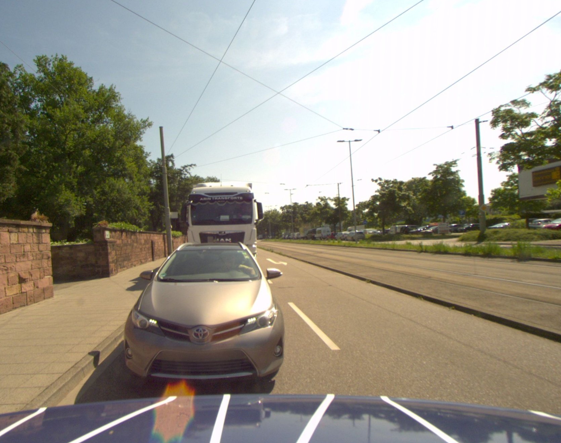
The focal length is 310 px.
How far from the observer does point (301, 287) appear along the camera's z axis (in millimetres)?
9886

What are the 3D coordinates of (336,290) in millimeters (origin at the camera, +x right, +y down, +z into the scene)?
(1521, 2062, 9366)

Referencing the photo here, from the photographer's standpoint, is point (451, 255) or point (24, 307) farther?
point (451, 255)

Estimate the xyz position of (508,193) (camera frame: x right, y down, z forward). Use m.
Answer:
(35.29, -4.19, 56.85)

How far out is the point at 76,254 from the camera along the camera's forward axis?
11450mm

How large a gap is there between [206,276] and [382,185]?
47027mm

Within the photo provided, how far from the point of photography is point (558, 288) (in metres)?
8.57

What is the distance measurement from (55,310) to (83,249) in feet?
20.4

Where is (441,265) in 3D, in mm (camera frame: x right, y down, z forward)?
(6323, 1862, 13758)

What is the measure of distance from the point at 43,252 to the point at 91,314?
97.2 inches

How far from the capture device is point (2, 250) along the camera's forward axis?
5.41 metres

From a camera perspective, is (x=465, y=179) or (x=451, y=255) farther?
(x=465, y=179)

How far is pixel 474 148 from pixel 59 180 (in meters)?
34.9

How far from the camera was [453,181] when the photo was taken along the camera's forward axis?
44.3m

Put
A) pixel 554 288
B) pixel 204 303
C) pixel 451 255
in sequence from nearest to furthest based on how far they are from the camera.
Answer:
pixel 204 303 → pixel 554 288 → pixel 451 255

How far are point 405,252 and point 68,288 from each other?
61.8ft

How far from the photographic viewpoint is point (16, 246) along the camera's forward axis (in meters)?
5.85

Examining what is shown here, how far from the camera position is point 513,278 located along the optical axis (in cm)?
1013

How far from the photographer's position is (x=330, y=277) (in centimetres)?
1217

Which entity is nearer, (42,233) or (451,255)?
(42,233)

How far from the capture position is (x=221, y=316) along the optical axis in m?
2.98

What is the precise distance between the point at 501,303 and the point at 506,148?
18176 mm

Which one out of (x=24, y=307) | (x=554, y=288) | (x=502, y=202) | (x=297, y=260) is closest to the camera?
(x=24, y=307)
